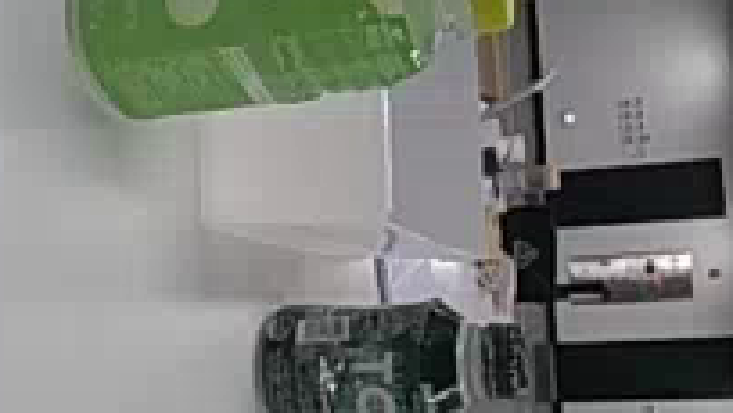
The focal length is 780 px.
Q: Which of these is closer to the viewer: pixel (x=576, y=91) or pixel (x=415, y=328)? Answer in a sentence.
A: Of pixel (x=576, y=91) and pixel (x=415, y=328), the camera is closer to pixel (x=415, y=328).
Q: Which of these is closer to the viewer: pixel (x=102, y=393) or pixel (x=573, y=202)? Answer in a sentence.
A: Of pixel (x=102, y=393) and pixel (x=573, y=202), the camera is closer to pixel (x=102, y=393).
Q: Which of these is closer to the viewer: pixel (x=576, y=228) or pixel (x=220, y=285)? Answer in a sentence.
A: Of pixel (x=576, y=228) and pixel (x=220, y=285), the camera is closer to pixel (x=220, y=285).
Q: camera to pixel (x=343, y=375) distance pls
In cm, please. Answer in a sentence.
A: Pixel (x=343, y=375) appears at a camera distance of 38.7 cm.
